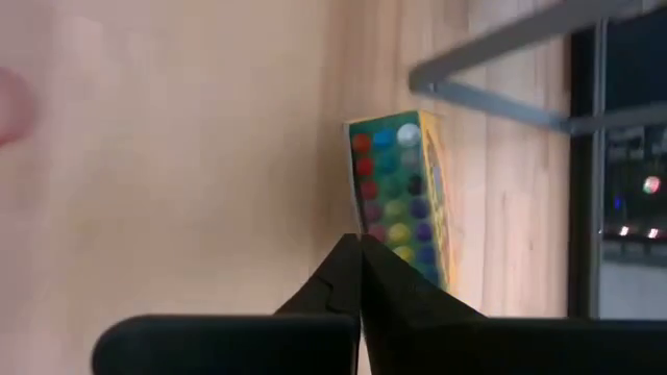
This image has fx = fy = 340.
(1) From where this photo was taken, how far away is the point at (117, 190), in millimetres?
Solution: 127 millimetres.
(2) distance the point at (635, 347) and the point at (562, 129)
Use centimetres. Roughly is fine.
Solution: 34 centimetres or so.
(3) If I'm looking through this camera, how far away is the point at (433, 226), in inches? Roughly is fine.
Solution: It's about 4 inches away.
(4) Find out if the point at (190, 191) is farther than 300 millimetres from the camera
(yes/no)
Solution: No
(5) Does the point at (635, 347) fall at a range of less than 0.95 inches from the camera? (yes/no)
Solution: No
